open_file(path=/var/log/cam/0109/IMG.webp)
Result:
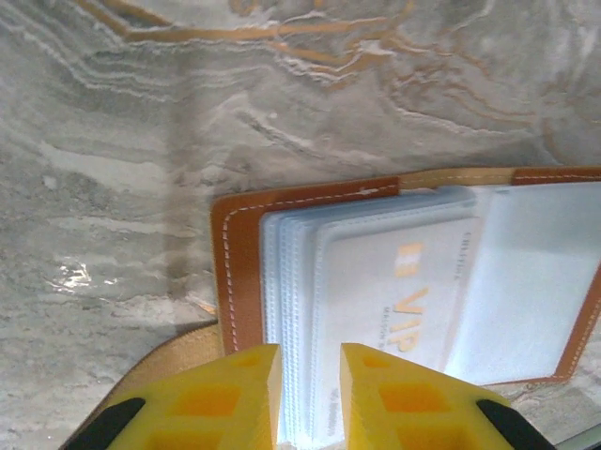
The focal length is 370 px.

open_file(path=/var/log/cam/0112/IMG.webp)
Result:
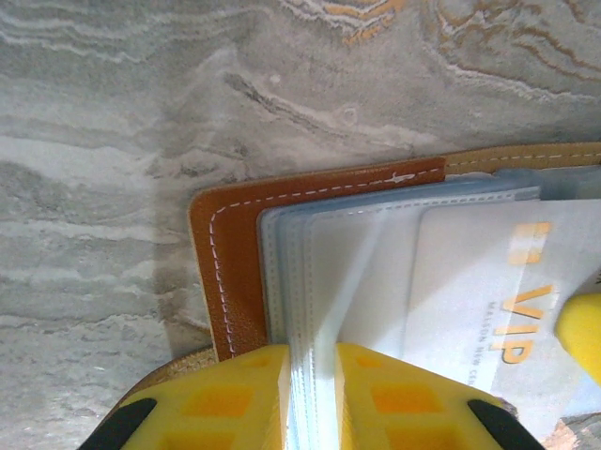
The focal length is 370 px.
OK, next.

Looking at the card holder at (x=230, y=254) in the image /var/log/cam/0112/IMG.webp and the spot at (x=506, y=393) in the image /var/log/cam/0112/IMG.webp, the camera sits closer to the card holder at (x=230, y=254) in the image /var/log/cam/0112/IMG.webp.
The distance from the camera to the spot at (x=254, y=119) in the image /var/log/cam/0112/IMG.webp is 3 in.
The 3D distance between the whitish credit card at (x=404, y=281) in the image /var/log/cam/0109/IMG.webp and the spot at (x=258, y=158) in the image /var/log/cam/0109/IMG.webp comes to 2 in.
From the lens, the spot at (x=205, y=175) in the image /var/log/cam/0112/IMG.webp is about 3 in away.
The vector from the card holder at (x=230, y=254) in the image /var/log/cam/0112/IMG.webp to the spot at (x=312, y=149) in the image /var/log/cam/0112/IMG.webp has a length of 1 in.
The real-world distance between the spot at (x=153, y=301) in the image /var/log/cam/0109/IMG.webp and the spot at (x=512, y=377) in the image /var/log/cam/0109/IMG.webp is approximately 6 in.
